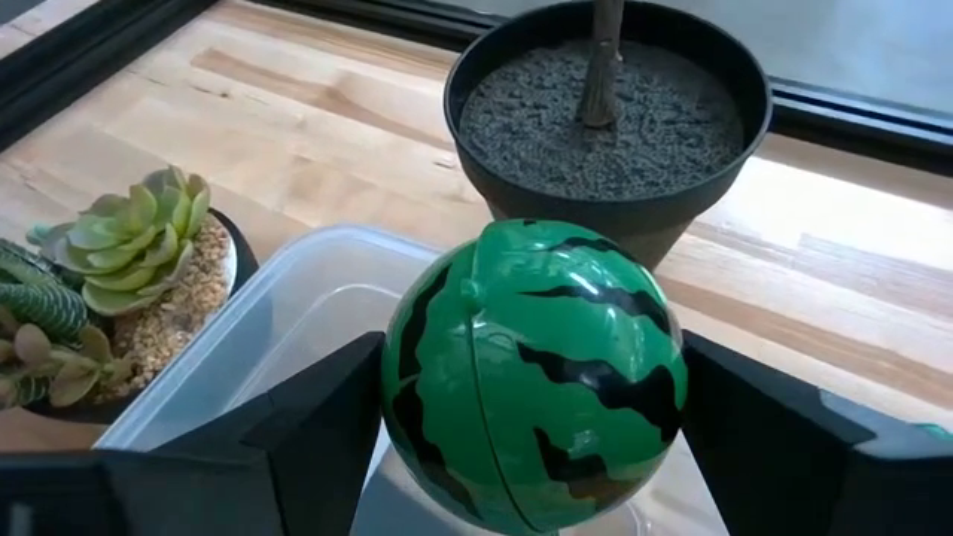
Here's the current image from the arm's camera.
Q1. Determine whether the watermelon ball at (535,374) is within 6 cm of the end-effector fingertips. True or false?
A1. true

